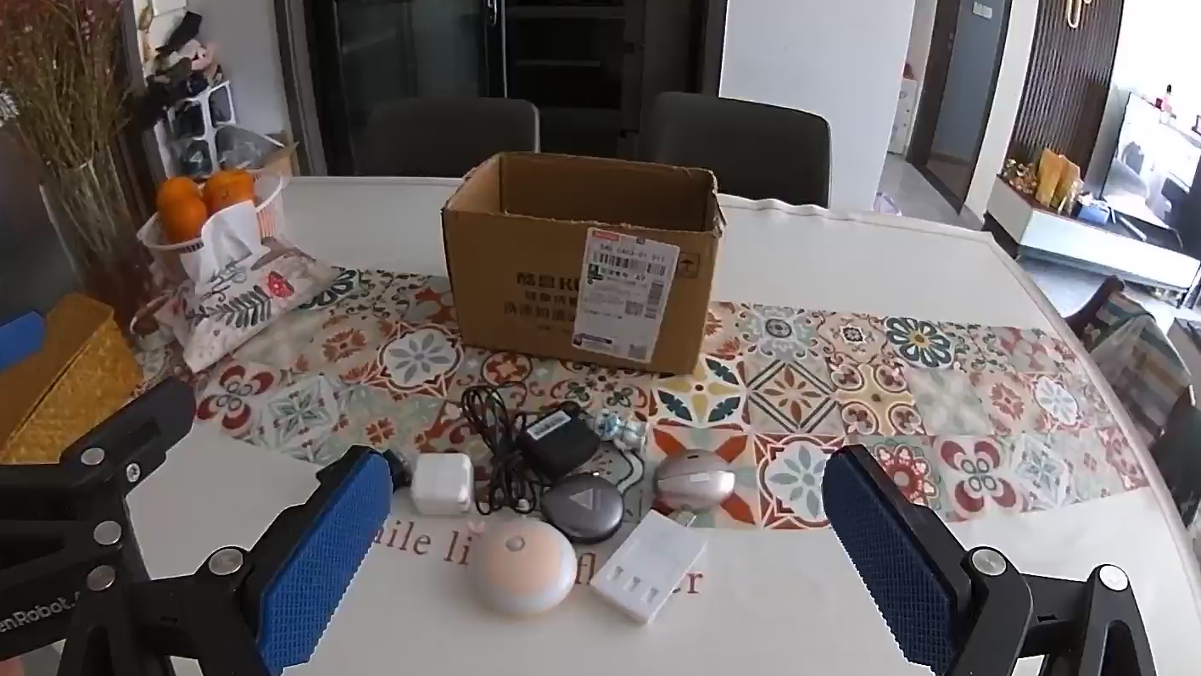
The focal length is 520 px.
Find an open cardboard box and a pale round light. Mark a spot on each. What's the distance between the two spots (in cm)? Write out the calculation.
Open cardboard box: at (587, 268), depth ~ 42.6 cm
Pale round light: at (523, 565), depth ~ 30.0 cm
Difference in the image plane ~ 19.8 cm
Depth difference = 42.6 - 30.0 = 12.6 cm
Straight-line distance = sqrt(difference in the image plane**2 + depth difference**2) = sqrt(19.8**2 + 12.6**2) = 23.5 cm
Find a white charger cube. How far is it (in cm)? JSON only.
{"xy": [443, 484], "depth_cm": 35.2}
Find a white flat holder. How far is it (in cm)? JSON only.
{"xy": [650, 573], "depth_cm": 31.5}
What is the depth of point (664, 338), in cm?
45.9
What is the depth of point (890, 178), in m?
3.01
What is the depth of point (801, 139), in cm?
92.6
